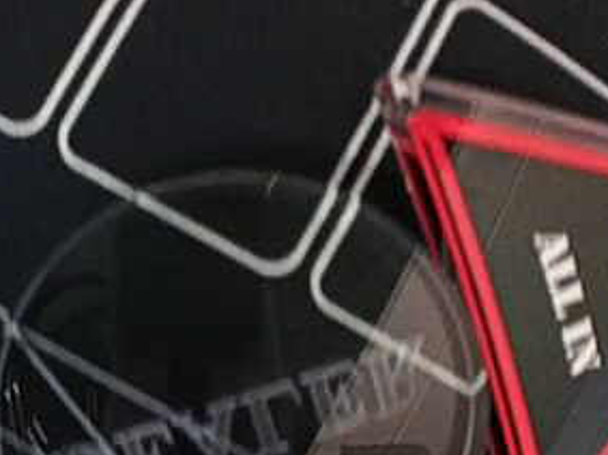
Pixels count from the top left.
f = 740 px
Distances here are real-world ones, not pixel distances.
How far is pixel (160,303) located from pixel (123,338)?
6 mm.
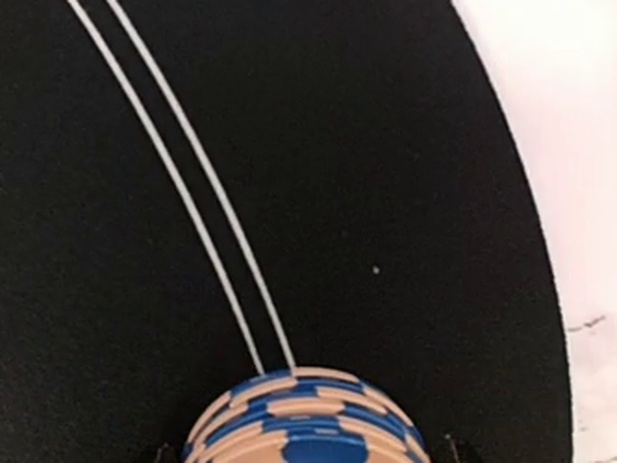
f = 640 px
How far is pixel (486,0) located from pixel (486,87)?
16 mm.
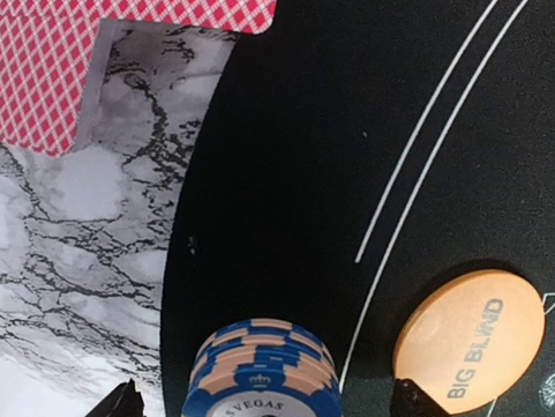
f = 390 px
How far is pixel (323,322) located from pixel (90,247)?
66 mm.
